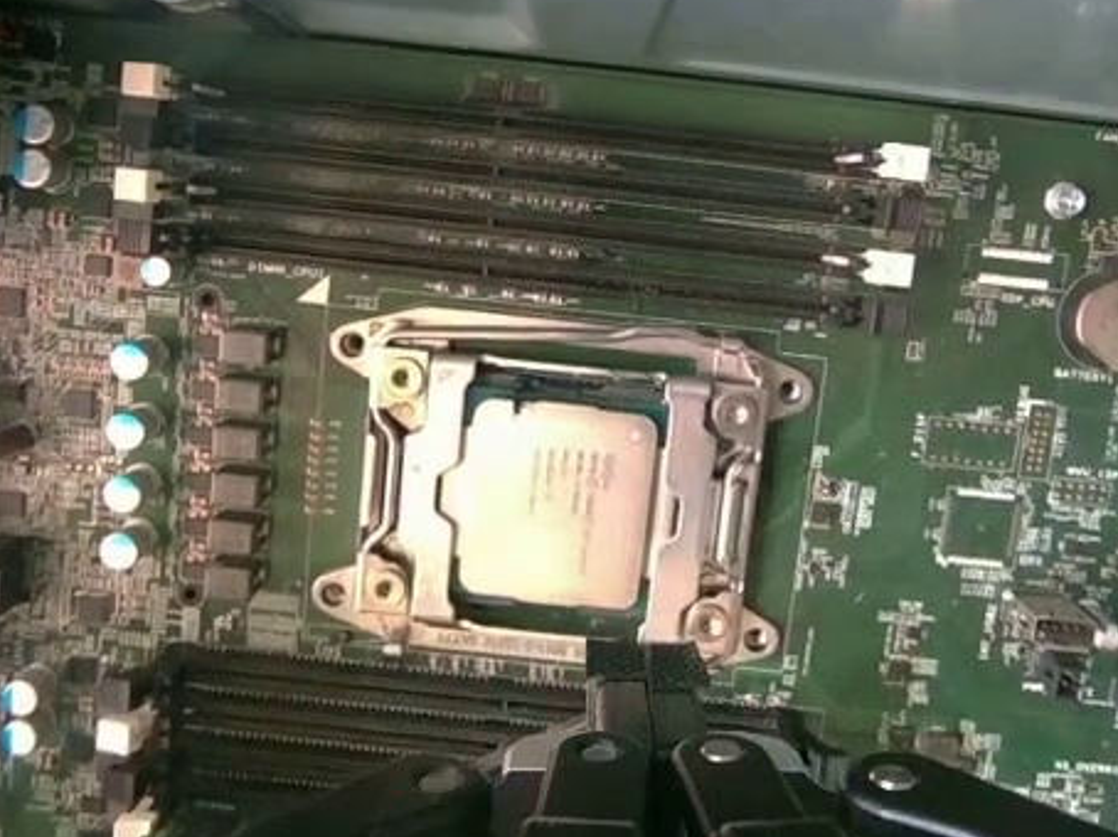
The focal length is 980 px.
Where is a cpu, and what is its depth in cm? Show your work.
Position in the image: (542, 500)
Edges: (439, 491), (649, 514)
Apparent span = √((649 - 439)² + (514 - 491)²) = 211 px
True span ≈ 4.5 cm
Distance = focal length × true span / apparent span = 980 × 4.5 / 211 = 20.9 cm
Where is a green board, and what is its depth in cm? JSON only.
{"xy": [956, 547], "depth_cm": 21.7}
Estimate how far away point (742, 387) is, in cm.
20.8
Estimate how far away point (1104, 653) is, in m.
0.220
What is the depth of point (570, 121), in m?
0.206
